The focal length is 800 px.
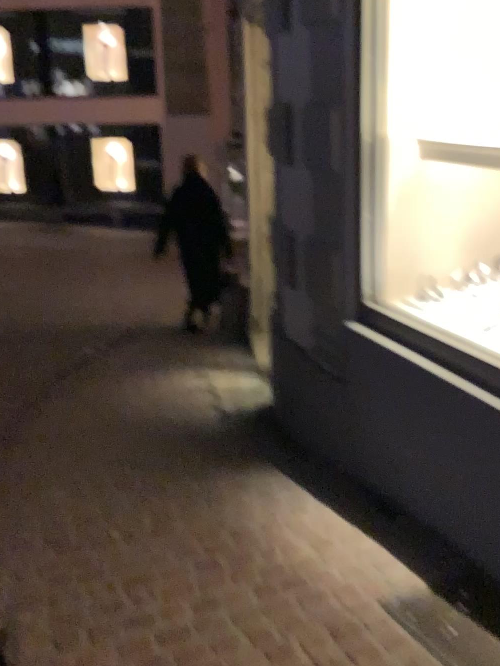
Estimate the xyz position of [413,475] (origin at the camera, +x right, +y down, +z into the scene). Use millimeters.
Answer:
(555, 482, 2723)

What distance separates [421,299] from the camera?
10.0ft

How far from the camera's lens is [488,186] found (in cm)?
322

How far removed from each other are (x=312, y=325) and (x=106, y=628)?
154 cm

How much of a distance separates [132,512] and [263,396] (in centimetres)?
153

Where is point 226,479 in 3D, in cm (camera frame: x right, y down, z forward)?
(-9, 58, 324)

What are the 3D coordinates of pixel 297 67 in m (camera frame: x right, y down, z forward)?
(0.19, -1.05, 3.12)

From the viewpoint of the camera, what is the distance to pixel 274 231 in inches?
141

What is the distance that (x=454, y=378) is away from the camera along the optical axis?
246 centimetres

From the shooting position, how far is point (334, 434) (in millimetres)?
3236

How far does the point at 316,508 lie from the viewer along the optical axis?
115 inches

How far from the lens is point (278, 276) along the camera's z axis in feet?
11.8

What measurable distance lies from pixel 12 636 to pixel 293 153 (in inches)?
79.6

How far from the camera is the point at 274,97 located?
3266 mm

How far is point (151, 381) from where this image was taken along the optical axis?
473 centimetres

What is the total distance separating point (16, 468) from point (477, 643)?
214 centimetres

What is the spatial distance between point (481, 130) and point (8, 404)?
110 inches

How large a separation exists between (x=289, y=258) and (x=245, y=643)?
70.2 inches
